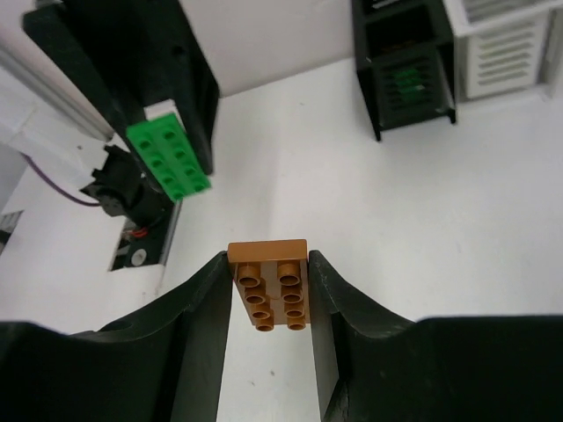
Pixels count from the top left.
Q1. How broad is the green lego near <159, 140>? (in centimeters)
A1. Approximately 2.9 centimeters.

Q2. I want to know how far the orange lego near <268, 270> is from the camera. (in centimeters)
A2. Approximately 14.3 centimeters.

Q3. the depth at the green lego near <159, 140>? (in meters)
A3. Approximately 0.214 meters.

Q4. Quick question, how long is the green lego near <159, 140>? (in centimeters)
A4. Approximately 5.2 centimeters.

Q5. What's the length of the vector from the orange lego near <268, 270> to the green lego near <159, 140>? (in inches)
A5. Approximately 4.8 inches.

